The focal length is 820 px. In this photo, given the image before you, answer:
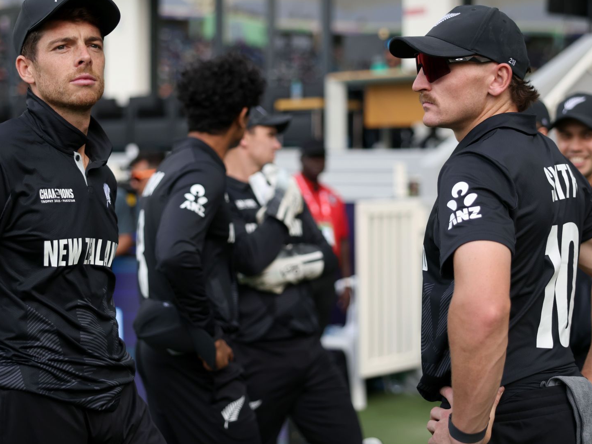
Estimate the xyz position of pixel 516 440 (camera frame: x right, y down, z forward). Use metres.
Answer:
(0.56, 0.56, 2.12)

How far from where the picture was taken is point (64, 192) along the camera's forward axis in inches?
94.0

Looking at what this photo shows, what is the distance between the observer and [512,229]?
1994 millimetres

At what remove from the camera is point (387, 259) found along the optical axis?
6880 mm

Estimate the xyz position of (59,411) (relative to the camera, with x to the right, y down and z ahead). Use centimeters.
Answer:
(-67, 54, 232)

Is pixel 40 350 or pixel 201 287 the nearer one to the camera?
pixel 40 350

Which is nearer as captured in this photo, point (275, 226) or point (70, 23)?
point (70, 23)

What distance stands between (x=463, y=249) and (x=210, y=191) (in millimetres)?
1477

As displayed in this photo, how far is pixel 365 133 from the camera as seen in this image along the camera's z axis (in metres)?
14.4

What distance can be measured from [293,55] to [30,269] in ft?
48.3

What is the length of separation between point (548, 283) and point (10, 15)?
20.9m

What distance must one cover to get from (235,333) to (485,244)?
1.88m

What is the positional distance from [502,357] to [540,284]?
0.27 m

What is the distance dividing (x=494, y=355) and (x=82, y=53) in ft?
4.87

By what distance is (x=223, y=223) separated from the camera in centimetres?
341

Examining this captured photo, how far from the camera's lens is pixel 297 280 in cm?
393

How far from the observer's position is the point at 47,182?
235 centimetres

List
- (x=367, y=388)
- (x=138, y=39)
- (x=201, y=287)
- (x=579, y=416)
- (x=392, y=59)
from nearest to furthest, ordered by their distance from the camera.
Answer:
(x=579, y=416) → (x=201, y=287) → (x=367, y=388) → (x=392, y=59) → (x=138, y=39)

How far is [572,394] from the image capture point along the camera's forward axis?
2.15 metres

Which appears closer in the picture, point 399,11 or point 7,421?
point 7,421

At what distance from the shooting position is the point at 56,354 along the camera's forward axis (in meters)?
2.32

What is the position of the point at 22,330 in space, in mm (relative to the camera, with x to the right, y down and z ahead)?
(-769, 304, 2288)

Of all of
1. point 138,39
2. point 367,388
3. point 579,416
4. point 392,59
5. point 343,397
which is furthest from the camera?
point 138,39
